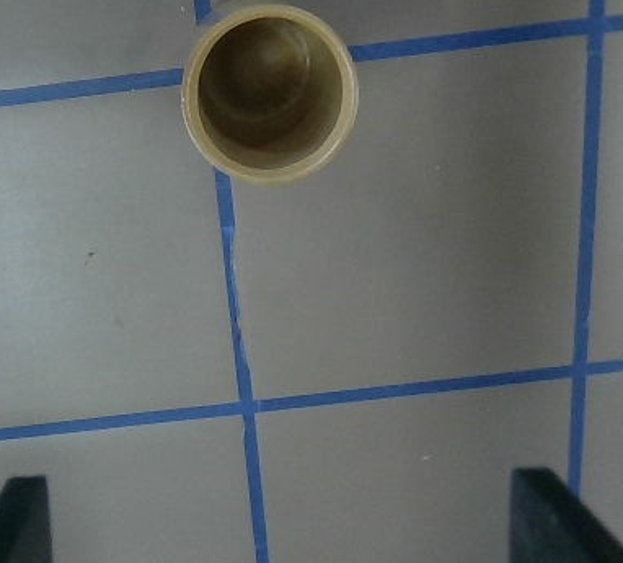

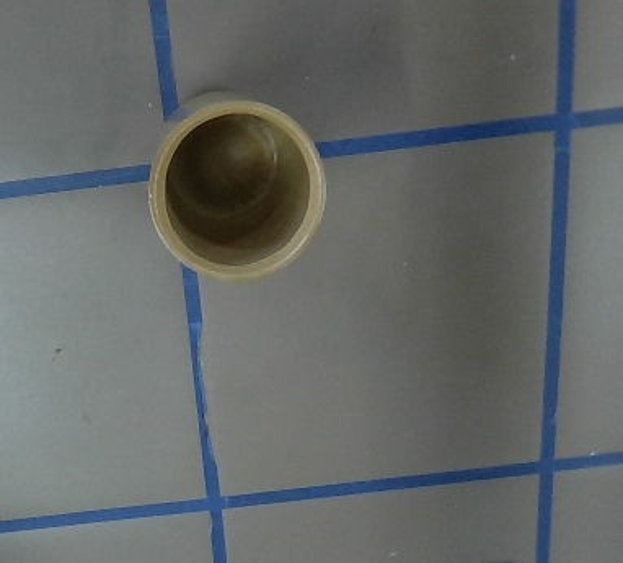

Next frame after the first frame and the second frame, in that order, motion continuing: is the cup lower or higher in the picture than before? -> lower
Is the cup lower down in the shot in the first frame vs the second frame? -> no
